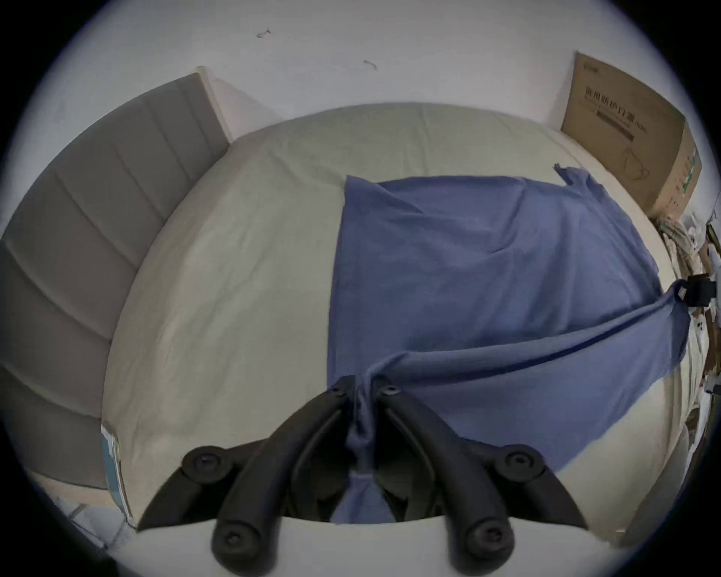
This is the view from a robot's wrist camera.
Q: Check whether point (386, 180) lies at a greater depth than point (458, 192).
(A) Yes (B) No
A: A
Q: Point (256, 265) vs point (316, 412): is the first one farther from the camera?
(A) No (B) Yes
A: B
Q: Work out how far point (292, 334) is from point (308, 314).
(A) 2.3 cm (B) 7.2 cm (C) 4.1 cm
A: A
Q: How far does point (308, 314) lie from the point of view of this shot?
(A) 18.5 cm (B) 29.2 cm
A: A
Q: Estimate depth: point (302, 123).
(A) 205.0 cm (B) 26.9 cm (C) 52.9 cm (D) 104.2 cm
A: C
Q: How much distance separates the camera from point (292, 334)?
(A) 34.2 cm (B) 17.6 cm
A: B
